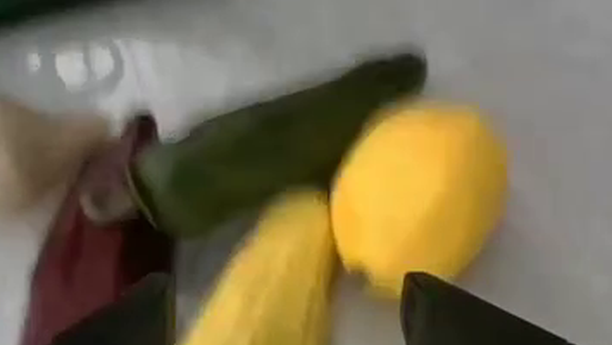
the spot at x=47, y=169-the spot at x=285, y=292 closer to camera ... The spot at x=285, y=292.
depth order the spot at x=138, y=9 vs the spot at x=138, y=194 - farther ... The spot at x=138, y=9.
straight-line distance the spot at x=254, y=130 to the lemon at x=418, y=190 ... 5.4 cm.
distance camera to the lemon at x=418, y=190 ... 15.8 cm.
the spot at x=107, y=282 camera distance ... 16.6 cm.
